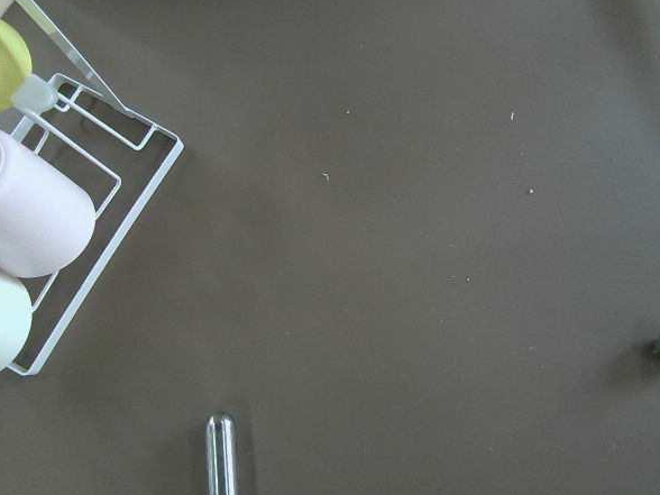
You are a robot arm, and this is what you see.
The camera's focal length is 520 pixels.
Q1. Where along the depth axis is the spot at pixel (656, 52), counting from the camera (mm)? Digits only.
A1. 480

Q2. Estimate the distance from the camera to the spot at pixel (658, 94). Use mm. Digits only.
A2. 471

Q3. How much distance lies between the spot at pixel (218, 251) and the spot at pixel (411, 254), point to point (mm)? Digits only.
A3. 163

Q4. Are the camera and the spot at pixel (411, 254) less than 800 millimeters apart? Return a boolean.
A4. True

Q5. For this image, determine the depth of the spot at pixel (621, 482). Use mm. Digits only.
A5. 404

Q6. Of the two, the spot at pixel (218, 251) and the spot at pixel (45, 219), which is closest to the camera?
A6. spot at pixel (45, 219)

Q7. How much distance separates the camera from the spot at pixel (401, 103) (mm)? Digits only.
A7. 468

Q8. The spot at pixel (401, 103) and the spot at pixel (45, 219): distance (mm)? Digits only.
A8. 302

